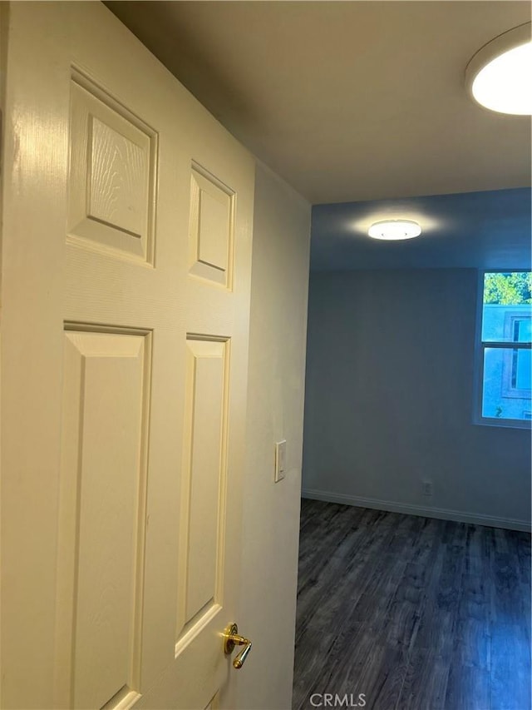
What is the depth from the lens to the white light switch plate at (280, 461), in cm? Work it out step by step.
Edges: (280, 441), (279, 481)
Real size across the line of sight ≈ 13.4 cm
Size in pixels = √((280 − 279)² + (481 − 441)²) = 40 px
Focal length ≈ 480 px
Depth = focal length × real size ÷ size in pixels = 480 × 13.4 ÷ 40 = 160.8 cm
